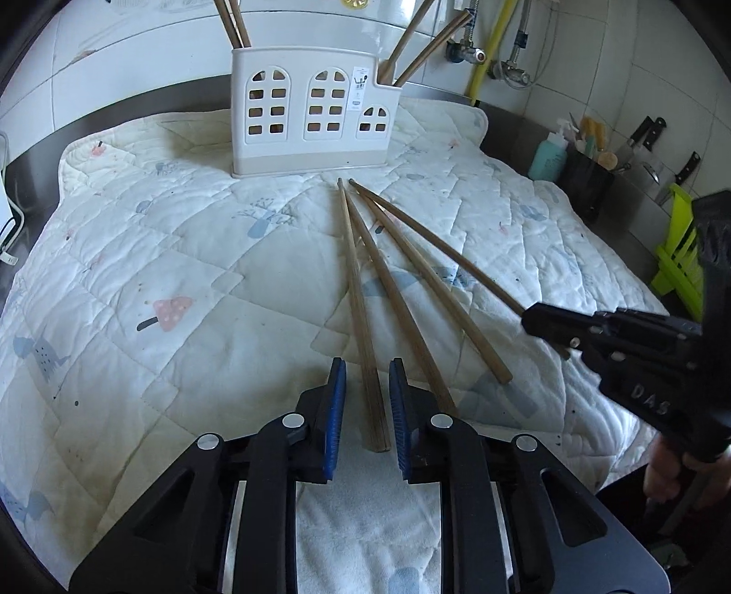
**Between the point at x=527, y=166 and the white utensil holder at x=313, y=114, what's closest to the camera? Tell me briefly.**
The white utensil holder at x=313, y=114 is closer to the camera.

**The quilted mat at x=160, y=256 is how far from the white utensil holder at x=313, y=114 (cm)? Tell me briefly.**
Looks like 20.2 cm.

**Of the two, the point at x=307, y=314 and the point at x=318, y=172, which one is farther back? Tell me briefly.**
The point at x=318, y=172 is more distant.

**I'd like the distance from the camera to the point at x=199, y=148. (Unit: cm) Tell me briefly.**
It's roughly 31.0 cm from the lens.

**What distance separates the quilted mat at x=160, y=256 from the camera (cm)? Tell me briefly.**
The camera is 16.1 cm from the quilted mat at x=160, y=256.

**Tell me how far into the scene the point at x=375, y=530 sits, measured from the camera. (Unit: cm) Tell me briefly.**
It's roughly 8.1 cm from the lens.

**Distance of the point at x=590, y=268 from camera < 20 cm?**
No

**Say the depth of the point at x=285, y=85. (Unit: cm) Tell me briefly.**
I'd say 20.8 cm.

